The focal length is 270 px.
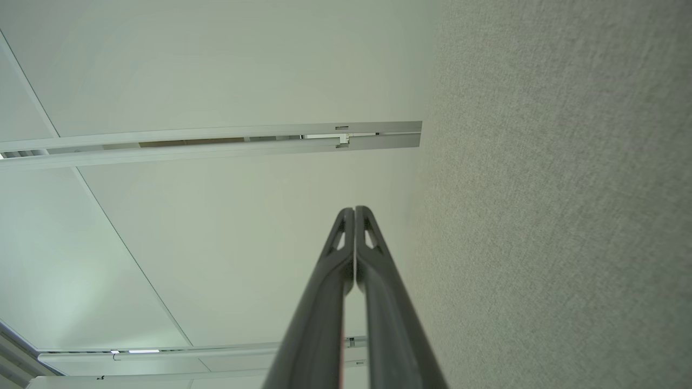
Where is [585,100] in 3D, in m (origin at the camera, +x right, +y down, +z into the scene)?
(0.124, -0.048, 0.134)

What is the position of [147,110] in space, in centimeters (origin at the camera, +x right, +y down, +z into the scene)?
(-50.7, -21.1, 67.3)

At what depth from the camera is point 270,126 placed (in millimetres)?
710

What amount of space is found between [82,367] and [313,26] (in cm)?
191.9

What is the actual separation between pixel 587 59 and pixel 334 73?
58.2 cm

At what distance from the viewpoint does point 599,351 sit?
0.13 m

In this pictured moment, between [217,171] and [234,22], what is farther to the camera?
[217,171]

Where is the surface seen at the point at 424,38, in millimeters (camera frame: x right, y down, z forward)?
(182, -358, 614)

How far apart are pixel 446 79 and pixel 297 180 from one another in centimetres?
56.5

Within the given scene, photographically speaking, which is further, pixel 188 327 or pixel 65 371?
pixel 65 371

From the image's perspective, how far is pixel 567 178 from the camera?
0.15 meters

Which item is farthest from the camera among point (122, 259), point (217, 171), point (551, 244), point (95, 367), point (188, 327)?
point (95, 367)

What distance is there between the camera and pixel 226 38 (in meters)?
0.60

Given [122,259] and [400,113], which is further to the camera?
[122,259]

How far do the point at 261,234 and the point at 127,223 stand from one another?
1.419 ft

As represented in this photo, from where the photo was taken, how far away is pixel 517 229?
189 mm

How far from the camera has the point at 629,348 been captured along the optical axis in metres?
0.12

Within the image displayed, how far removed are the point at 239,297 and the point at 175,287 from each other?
24.0cm

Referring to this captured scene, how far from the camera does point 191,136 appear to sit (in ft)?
2.31

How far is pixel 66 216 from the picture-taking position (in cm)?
81.7

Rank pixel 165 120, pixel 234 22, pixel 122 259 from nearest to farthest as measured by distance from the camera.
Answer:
pixel 234 22, pixel 165 120, pixel 122 259

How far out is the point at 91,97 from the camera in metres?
0.65

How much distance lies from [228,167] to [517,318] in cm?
75.6
